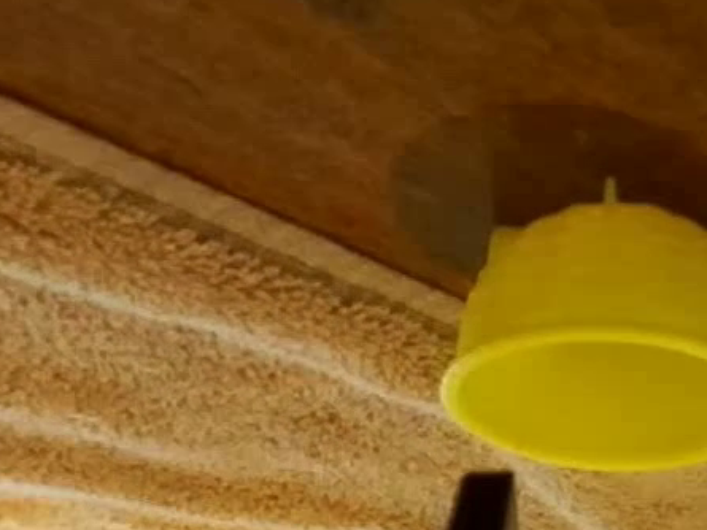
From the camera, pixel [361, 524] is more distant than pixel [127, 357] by 82mm.
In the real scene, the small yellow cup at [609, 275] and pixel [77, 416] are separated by 166mm, point to point.
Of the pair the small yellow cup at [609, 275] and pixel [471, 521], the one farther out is the small yellow cup at [609, 275].
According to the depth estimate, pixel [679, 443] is 214mm from the camera.
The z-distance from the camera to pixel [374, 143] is 202mm.
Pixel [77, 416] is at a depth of 310mm.
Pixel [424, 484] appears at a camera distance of 330mm.
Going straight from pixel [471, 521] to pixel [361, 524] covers 228mm.
